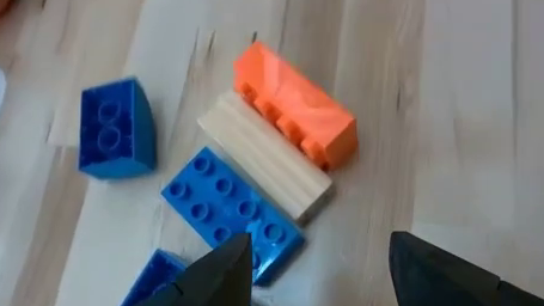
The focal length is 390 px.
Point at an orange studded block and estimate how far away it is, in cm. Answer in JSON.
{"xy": [293, 103], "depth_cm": 17.5}
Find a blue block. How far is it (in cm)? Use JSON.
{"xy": [211, 196], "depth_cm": 18.3}
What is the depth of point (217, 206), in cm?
18.1
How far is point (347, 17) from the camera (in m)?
0.218
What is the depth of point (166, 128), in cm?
22.1
